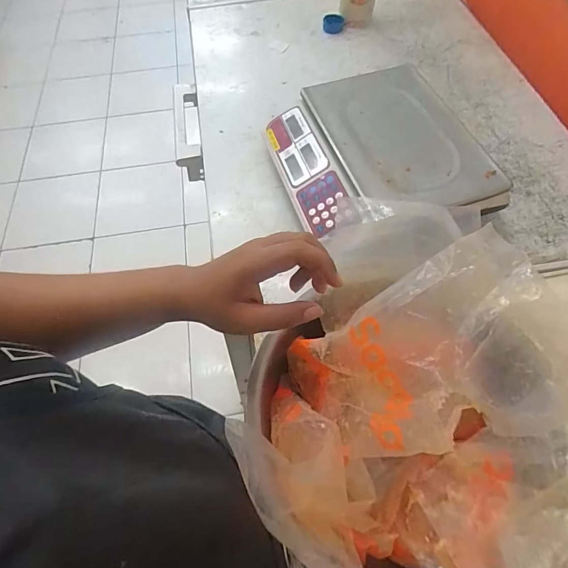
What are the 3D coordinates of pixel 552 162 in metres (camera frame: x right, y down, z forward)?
(0.528, -0.245, 0.778)

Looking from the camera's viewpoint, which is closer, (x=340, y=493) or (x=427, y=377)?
(x=427, y=377)

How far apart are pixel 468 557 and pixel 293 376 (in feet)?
0.793

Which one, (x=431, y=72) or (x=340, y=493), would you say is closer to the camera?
(x=340, y=493)

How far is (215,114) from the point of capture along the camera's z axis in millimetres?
840

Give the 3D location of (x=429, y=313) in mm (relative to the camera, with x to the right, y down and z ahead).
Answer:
(141, 25, 399)

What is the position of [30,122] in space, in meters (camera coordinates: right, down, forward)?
(-1.480, -0.944, 2.112)

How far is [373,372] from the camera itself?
0.420 meters

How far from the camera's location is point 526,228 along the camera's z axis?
2.317 feet

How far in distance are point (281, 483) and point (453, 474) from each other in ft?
0.666

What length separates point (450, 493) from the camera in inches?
18.03

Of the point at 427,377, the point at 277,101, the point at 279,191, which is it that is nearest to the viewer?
the point at 427,377

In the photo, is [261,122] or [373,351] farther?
[261,122]

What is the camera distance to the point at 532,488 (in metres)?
0.420

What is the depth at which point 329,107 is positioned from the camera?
2.215ft

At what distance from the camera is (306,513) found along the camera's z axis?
1.332ft

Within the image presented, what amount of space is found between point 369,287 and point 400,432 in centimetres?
18.0

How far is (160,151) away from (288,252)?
193.6cm

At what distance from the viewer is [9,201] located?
1.942 metres

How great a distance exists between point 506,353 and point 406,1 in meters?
1.091

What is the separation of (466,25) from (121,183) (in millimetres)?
1704

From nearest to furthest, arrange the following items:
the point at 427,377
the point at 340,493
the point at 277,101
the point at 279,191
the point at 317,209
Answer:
the point at 427,377 → the point at 340,493 → the point at 317,209 → the point at 279,191 → the point at 277,101

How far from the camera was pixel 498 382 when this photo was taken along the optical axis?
38.9 centimetres
